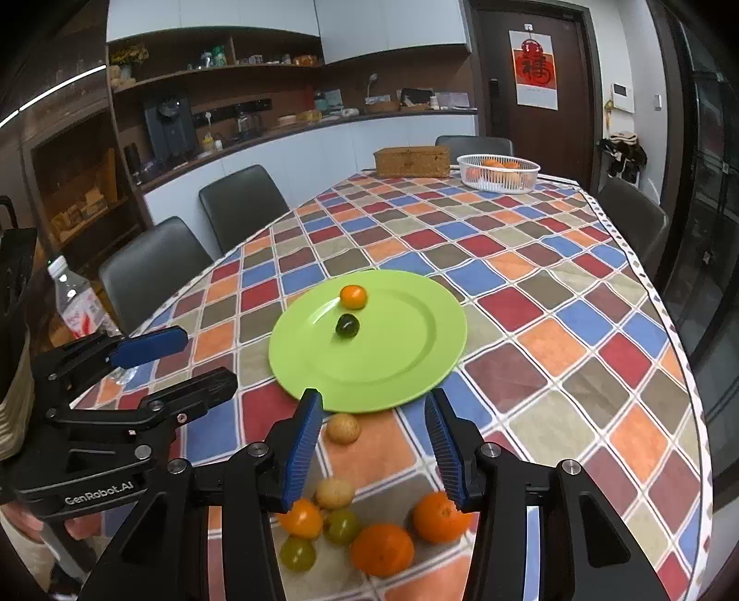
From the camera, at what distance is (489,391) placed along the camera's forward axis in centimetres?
24.7

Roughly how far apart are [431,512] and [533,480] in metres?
0.12

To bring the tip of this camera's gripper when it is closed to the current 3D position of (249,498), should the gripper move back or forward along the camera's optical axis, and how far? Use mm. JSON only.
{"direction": "back", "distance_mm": 73}

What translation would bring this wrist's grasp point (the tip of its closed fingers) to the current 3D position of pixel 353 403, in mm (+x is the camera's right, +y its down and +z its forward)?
(-19, 37, 110)

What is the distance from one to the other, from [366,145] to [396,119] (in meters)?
0.31

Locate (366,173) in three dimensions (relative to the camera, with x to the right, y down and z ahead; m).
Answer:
(-0.032, -0.578, 1.035)

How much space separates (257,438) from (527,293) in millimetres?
368

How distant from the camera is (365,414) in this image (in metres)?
0.25

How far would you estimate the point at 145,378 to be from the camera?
319 mm

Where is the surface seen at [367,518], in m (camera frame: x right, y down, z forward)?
(-0.005, 0.150, 0.177)

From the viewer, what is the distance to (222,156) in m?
0.96

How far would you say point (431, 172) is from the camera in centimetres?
85.1

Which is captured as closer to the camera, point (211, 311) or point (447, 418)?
point (447, 418)

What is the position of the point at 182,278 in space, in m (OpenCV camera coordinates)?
(-0.628, -0.131, 0.774)

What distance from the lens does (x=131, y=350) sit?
130 mm

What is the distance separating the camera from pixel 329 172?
1645 mm

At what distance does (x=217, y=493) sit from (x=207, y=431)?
0.24 meters

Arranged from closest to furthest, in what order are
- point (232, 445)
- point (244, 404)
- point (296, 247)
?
1. point (232, 445)
2. point (244, 404)
3. point (296, 247)

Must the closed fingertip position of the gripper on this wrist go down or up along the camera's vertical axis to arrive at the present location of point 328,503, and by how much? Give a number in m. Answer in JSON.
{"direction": "down", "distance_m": 0.096}

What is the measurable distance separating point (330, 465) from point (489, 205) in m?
0.64

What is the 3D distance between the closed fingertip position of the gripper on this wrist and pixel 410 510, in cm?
12.0

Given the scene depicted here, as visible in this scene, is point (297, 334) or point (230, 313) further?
point (230, 313)

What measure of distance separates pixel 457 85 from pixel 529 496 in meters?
2.29

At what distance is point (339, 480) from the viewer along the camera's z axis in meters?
0.18

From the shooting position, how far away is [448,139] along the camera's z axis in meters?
1.08

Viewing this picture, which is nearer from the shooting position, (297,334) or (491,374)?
(491,374)

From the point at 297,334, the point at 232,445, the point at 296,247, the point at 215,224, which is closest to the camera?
the point at 232,445
